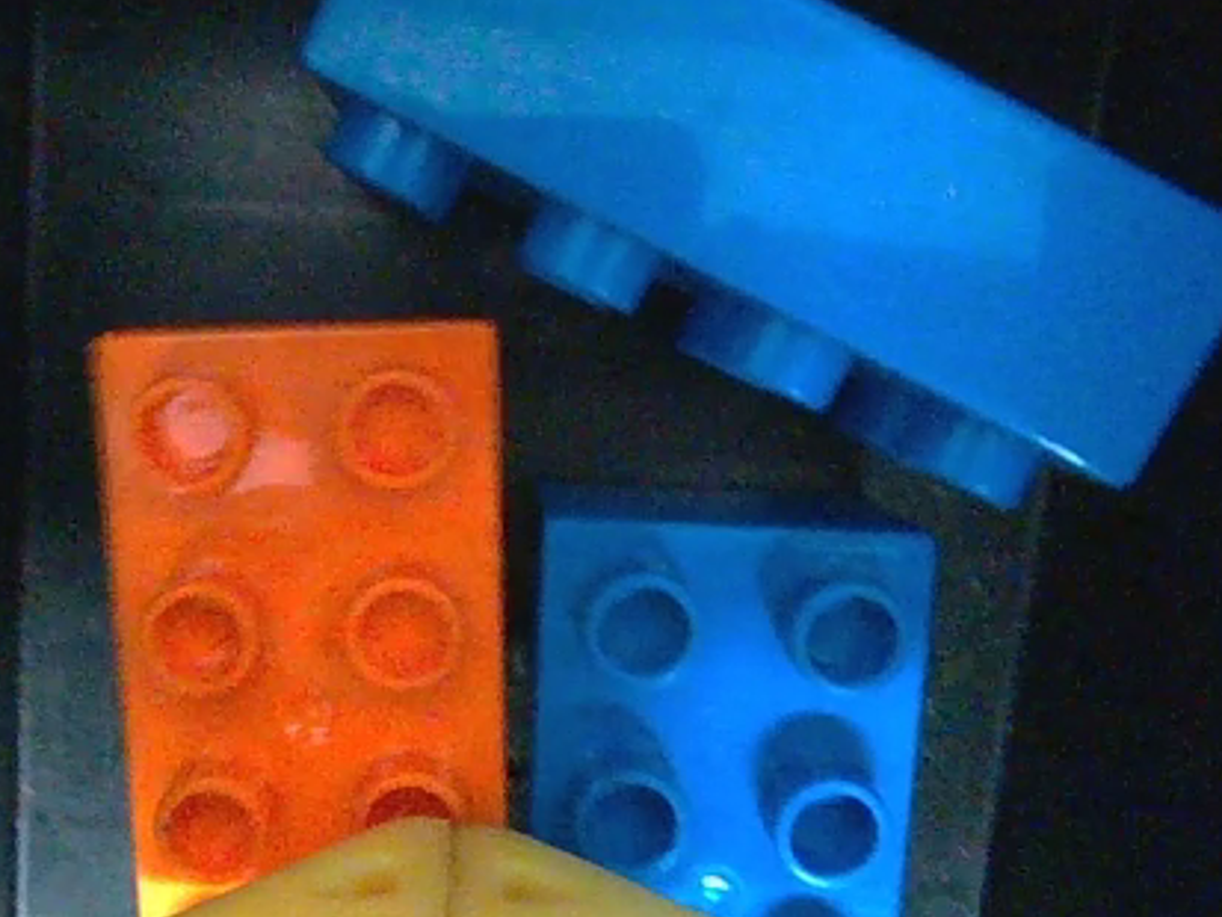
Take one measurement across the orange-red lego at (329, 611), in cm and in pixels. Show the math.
Physical span ≈ 3.1 cm
Edges: (118, 629), (504, 597)
Span in pixels = √((504 - 118)² + (629 - 597)²) = 387 px
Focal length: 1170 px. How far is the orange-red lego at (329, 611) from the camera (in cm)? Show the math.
Distance from the camera = focal length × physical span / span in pixels = 1170 × 3.1 / 387 = 9.4 cm
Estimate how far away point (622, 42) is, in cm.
8.5
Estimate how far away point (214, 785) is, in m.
0.090
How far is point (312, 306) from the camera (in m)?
0.115
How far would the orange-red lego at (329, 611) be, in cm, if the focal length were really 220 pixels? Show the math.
Distance from the camera = focal length × physical span / span in pixels = 220 × 3.1 / 387 = 1.8 cm
